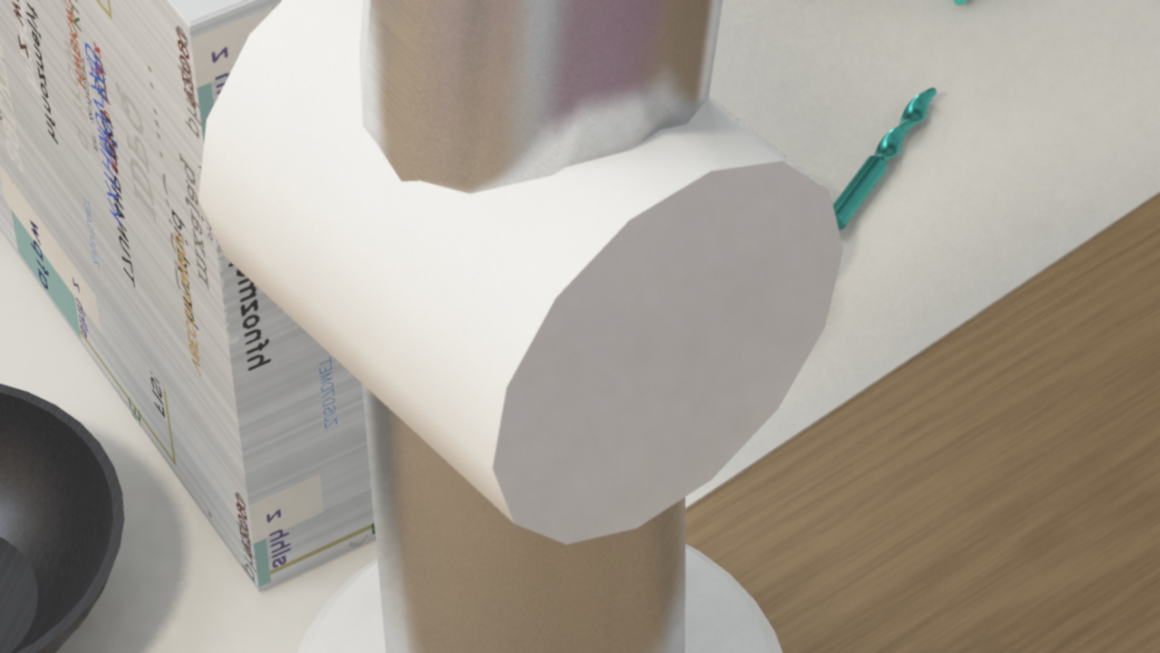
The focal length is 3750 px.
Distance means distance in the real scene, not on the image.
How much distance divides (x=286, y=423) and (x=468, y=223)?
215 millimetres

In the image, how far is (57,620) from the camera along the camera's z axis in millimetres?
1002

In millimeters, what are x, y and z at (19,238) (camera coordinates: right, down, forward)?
(-165, -26, 1104)

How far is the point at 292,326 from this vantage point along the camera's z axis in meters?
0.960

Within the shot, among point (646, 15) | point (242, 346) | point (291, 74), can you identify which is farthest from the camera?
point (242, 346)

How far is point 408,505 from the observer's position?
2.830 ft

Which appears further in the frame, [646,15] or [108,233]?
[108,233]

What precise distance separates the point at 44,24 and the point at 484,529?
21.8cm

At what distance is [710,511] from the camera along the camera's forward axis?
1041 mm

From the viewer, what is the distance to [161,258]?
976mm

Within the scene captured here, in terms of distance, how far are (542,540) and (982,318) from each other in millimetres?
273

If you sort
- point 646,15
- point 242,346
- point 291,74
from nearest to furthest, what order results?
point 646,15 → point 291,74 → point 242,346

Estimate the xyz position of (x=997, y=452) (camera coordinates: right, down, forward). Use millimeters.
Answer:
(117, 35, 1054)

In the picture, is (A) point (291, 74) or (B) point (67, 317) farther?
(B) point (67, 317)

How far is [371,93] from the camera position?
0.793 metres

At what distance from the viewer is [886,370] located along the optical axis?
3.529 ft

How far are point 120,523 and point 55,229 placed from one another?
0.108m

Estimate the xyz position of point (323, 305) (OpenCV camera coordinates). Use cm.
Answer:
(-5.6, -0.5, 81.5)

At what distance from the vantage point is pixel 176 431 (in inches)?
40.63

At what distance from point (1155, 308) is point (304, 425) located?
0.264m

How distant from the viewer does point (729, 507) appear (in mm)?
1042

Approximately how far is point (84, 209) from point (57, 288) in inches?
2.67
